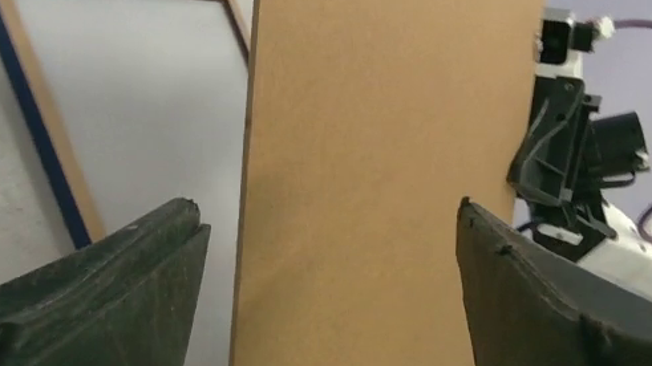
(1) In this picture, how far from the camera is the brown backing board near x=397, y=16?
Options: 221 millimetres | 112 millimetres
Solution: 221 millimetres
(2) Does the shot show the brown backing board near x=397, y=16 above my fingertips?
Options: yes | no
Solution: yes
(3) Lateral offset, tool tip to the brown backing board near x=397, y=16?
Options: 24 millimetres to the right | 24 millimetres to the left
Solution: 24 millimetres to the right
